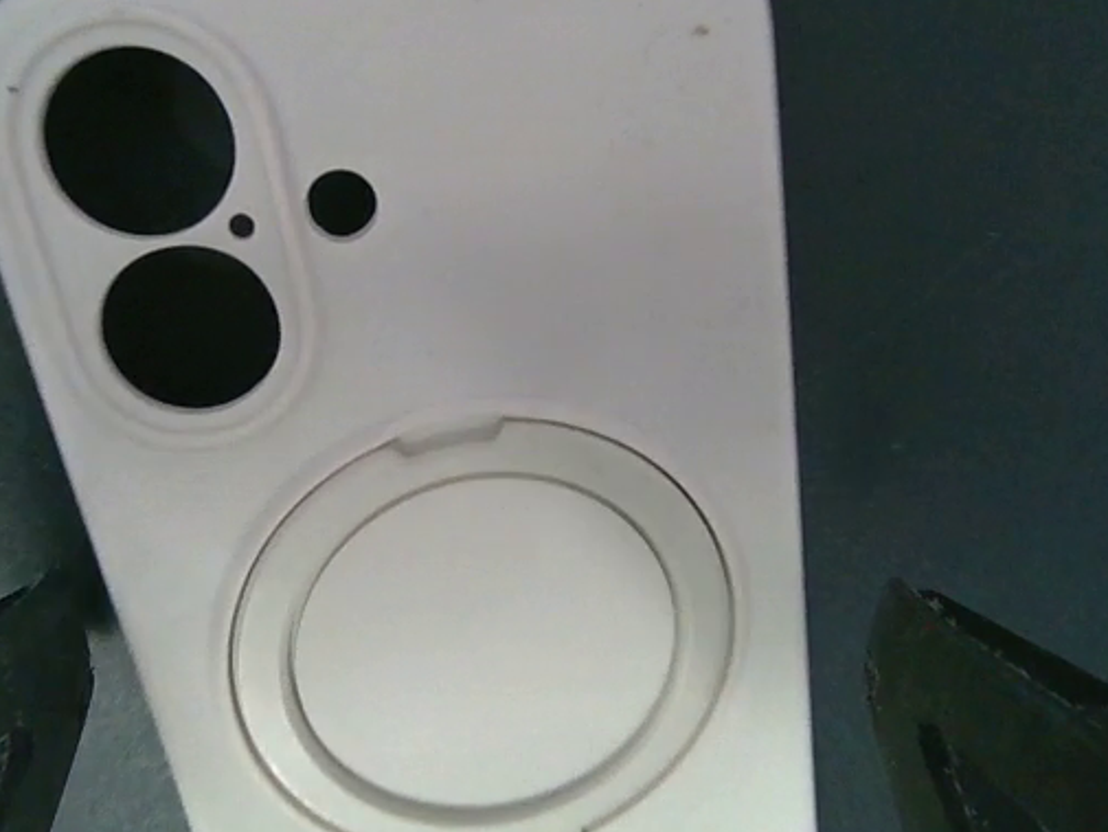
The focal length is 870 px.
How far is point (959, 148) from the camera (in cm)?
10.0
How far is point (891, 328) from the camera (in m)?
0.10
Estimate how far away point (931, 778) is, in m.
0.08
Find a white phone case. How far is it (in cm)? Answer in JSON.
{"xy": [457, 589], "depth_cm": 9.4}
